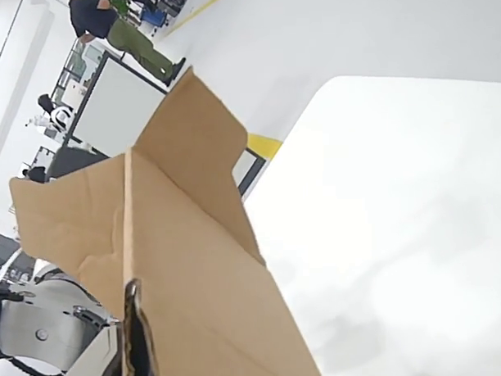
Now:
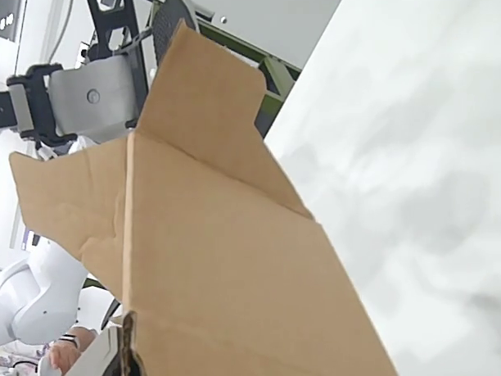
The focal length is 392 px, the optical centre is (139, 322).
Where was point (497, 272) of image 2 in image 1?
out of view
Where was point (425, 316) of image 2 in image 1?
out of view
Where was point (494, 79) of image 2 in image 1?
[369, 281]
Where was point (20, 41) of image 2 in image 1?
out of view
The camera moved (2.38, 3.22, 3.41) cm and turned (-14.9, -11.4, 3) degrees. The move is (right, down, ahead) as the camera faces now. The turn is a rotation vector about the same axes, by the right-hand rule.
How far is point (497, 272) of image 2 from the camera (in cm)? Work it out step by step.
Same point in image 1: out of view, so can't triangulate
Estimated depth ≈ 20.8 cm
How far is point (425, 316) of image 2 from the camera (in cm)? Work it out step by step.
Same point in image 1: out of view, so can't triangulate
Estimated depth ≈ 24.9 cm
